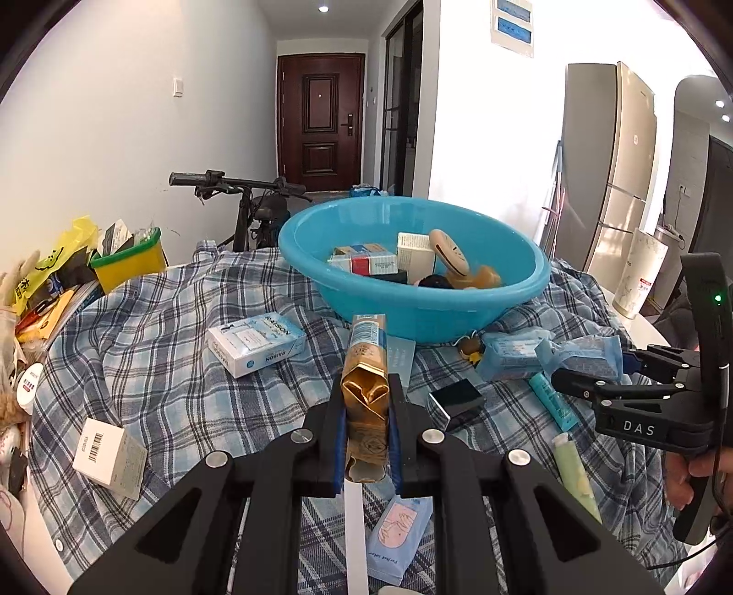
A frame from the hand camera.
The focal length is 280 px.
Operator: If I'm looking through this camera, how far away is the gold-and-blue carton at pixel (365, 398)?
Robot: 3.7 in or so.
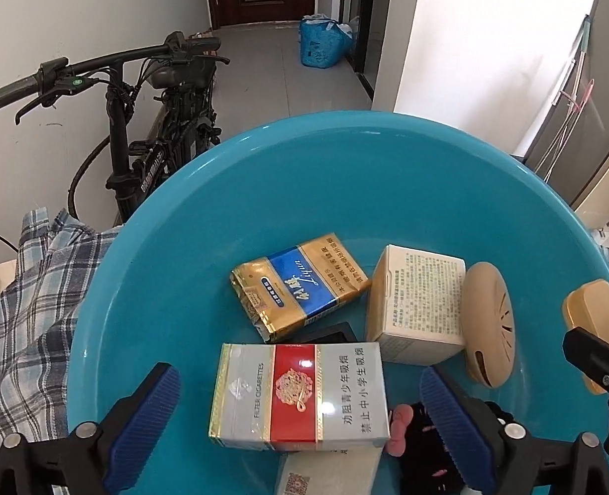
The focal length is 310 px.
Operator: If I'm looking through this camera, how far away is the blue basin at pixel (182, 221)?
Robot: 6.5 in or so.
